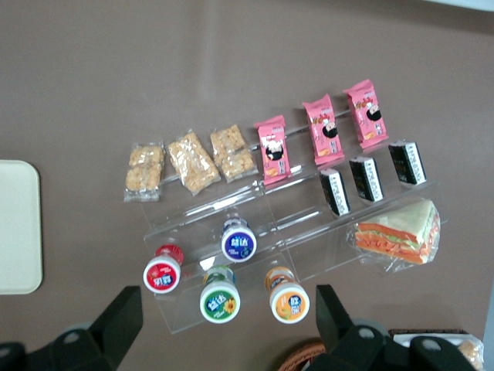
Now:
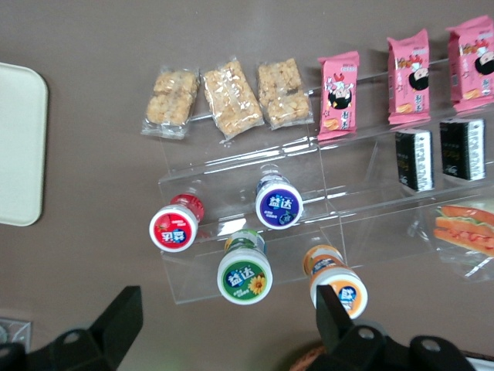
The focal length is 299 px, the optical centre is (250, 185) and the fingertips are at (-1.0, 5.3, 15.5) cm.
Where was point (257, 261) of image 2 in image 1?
[226, 289]
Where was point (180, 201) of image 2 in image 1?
[163, 251]
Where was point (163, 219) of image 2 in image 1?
[153, 269]
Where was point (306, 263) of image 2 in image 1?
[266, 283]
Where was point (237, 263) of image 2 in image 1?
[213, 293]
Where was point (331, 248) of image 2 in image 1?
[283, 268]
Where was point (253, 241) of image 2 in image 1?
[223, 274]
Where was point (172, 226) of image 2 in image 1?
[160, 273]
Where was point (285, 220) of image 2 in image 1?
[245, 254]
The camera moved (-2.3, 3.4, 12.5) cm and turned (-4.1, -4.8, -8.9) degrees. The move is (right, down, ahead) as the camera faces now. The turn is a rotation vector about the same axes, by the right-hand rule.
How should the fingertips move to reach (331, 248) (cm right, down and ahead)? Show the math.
Match in image 1: (283, 268)
Lens distortion: small
With the camera's turn undone = (283, 268) rotated by (4.1, 4.8, 8.9) degrees = (296, 252)
Disparity in x = 296 - 331 = -35 px
Pixels from centre = 296 - 250 = 46 px
Depth = (focal length * move right - pixels from centre * move ahead) / disparity = (299 * (-2.3) - 46 * 12.5) / (-35) = (-687.7 - 575) / (-35) = -1262.7 / (-35) = 36.1 cm
Right of the camera = (x - centre x) * depth / focal length = (331 - 250) * 36.1 / 299 = 9.8 cm
Down from the camera = (y - centre y) * depth / focal length = (248 - 185) * 36.1 / 299 = 7.6 cm
From the fingertips = (right, down, depth) - fingertips = (9.8, 7.6, 36.1) - (-1.0, 5.3, 15.5) = (10.8, 2.3, 20.6) cm
Would the fingertips close on that exact spot? no
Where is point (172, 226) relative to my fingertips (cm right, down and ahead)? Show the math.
Match in image 1: (160, 273)
Lens distortion: small, but there's too little parallax to triangulate reliably
Estimated depth ~ 35.0 cm
Right of the camera = (x - centre x) * depth / focal length = (172 - 250) * 35.0 / 299 = -9.1 cm
Down from the camera = (y - centre y) * depth / focal length = (226 - 185) * 35.0 / 299 = 4.8 cm
From the fingertips = (right, down, depth) - fingertips = (-9.1, 4.8, 35.0) - (-1.0, 5.3, 15.5) = (-8.1, -0.5, 19.5) cm
Would the fingertips close on that exact spot? no
